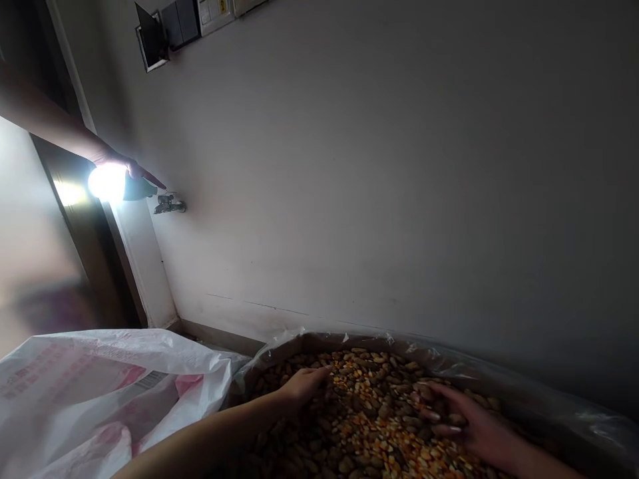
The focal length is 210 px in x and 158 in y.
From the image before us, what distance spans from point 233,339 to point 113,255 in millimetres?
577

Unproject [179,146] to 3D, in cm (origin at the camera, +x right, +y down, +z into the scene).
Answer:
(-39.1, -36.8, 51.3)

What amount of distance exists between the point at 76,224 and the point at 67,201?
0.294 ft

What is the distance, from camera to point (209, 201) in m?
0.552

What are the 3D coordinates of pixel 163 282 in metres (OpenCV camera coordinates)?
(-0.573, 0.222, 0.659)

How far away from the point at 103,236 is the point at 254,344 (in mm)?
688

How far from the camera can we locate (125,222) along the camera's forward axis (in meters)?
0.499

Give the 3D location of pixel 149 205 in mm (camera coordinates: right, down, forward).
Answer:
(-557, -153, 564)

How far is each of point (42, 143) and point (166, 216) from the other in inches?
14.91

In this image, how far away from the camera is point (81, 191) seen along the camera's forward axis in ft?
1.300

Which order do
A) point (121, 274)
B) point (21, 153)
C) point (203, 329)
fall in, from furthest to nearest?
1. point (203, 329)
2. point (121, 274)
3. point (21, 153)

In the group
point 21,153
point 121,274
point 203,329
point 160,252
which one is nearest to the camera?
point 21,153

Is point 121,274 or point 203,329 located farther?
point 203,329

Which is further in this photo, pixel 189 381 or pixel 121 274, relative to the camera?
pixel 121 274

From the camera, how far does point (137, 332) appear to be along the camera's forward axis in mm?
345

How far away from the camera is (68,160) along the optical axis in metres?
0.358

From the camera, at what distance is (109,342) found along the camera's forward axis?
283 millimetres

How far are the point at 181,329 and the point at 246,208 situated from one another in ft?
2.509

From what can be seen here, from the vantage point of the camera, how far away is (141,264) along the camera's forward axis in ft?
1.867

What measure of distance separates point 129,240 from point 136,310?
1.132 ft

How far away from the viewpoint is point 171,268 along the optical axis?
652mm

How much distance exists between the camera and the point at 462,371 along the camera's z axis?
51.6 centimetres

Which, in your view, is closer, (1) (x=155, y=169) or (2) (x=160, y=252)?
(1) (x=155, y=169)
